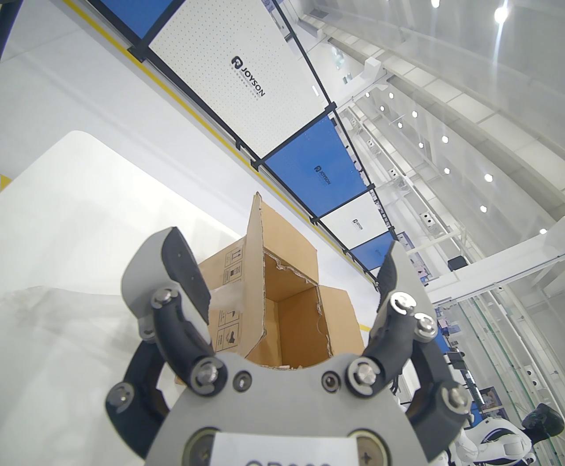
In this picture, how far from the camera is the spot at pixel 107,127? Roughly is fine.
~46 inches.
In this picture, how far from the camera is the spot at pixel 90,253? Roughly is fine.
~13 inches.
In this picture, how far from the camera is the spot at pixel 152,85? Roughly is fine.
~66 inches.
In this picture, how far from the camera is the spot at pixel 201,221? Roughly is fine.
~23 inches.
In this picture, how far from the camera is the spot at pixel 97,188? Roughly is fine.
~15 inches.
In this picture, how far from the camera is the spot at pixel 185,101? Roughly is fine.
~78 inches.
